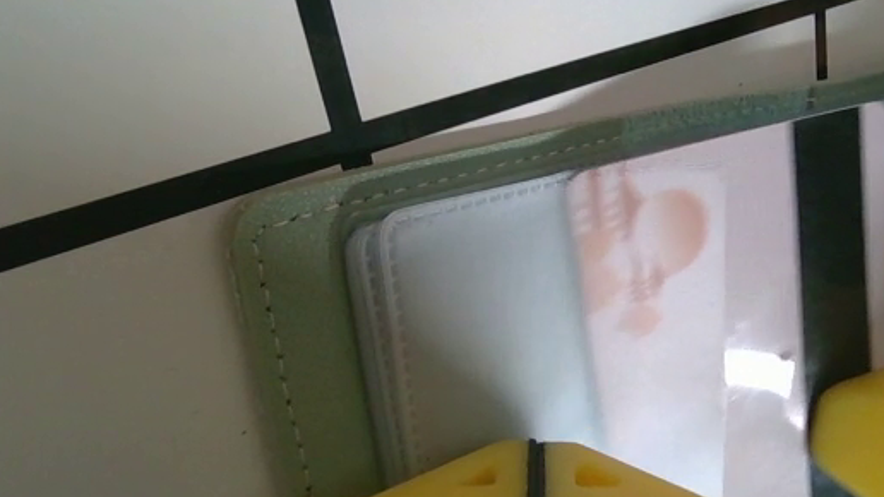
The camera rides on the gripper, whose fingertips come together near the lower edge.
> Camera view: the sage-green soft bifold card holder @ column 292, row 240 left or right of the gripper?
left
> In the gripper's frame of reference, is the sage-green soft bifold card holder up or down from the jaws' axis, and how much, in inches?
1.4 inches up
